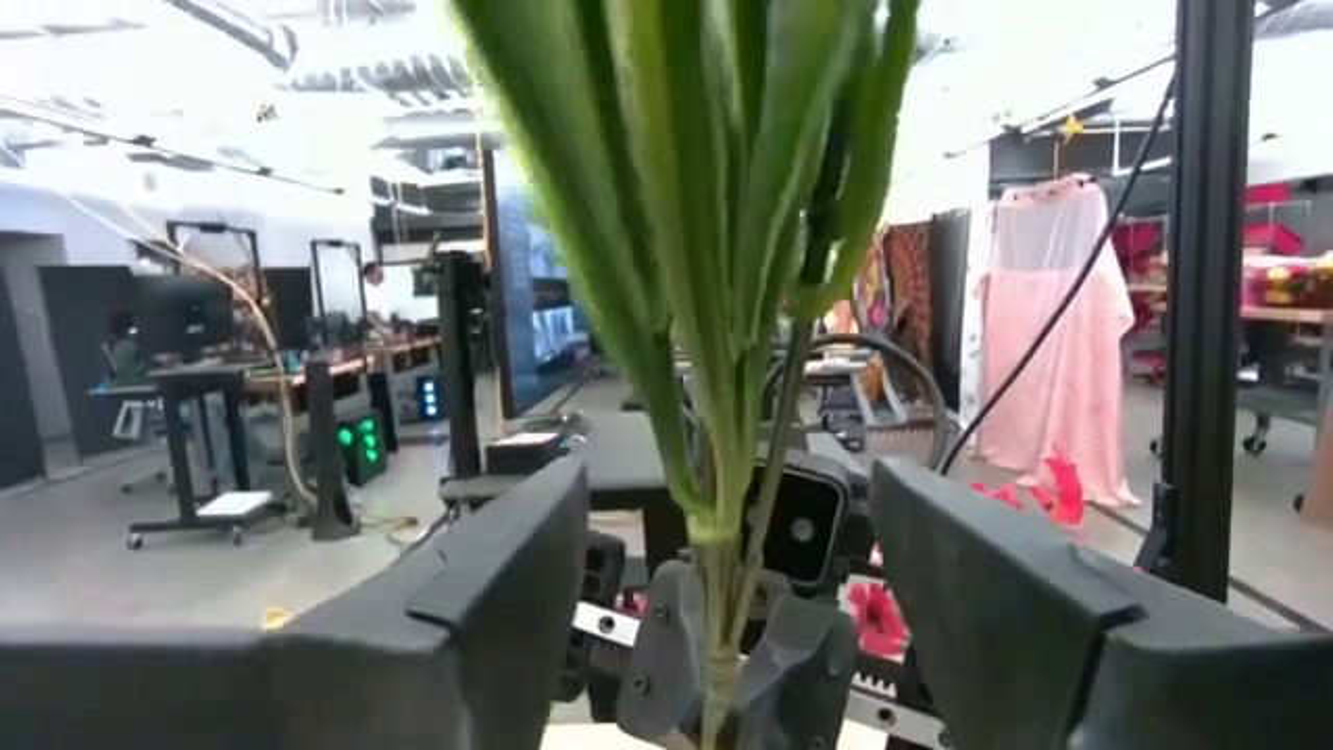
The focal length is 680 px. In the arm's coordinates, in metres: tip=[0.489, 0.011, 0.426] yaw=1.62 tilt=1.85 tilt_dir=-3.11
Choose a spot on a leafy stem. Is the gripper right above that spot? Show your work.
Leafy stem: pixel (717, 417)
Spot straight below the gripper: (734, 499)
Offset right in the image ≈ -0.002 m
Offset up in the image ≈ -0.002 m
Image right, in the arm's axes = (cos(yaw), sin(yaw)) = (cos(1.62), sin(1.62)) = (-0.049, 0.999)
Image up, in the arm's axes = (-sin(yaw), cos(yaw)) = (-0.999, -0.049)
Move = offset right × image right + offset up × image up = -0.002 × (-0.049, 0.999) + (-0.002) × (-0.999, -0.049) = (0.002, -0.002) m
Target = tip + move = (0.489, 0.011) + (0.002, -0.002) = (0.491, 0.009) m
Distance to move = √(0.002² + (-0.002)²) = 0.003 m
Lined up (within 0.02 m)? 0.003 < 0.02, so yes
